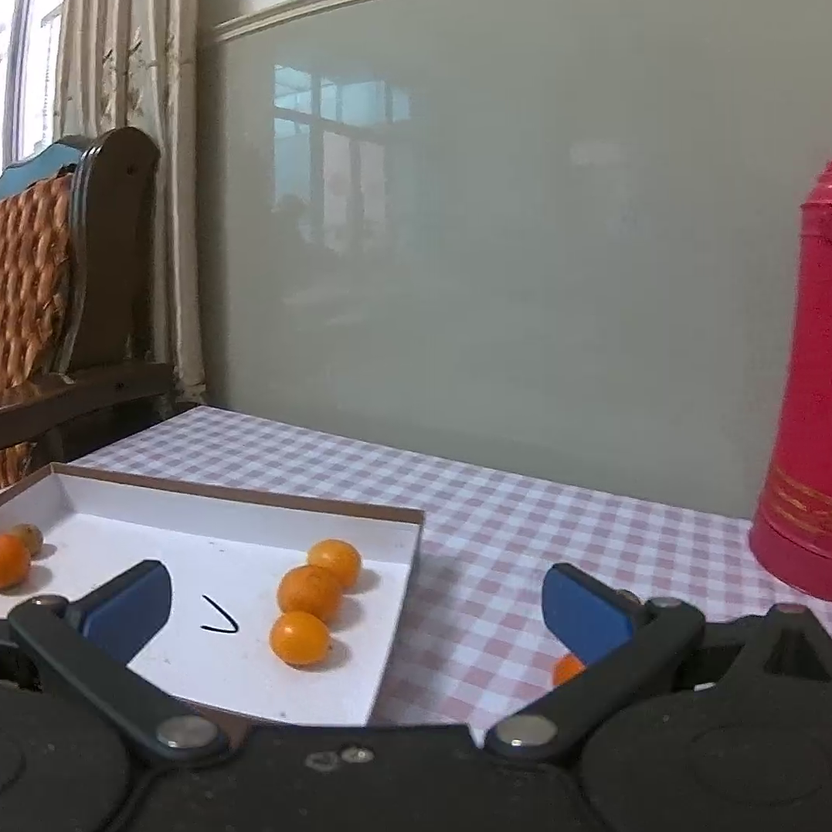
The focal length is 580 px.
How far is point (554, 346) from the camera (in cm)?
54.7
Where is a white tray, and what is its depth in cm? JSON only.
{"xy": [228, 546], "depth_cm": 42.1}
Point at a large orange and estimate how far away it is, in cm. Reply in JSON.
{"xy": [310, 588], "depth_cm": 32.8}
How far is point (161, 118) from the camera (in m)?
0.676
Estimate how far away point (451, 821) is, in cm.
4.4
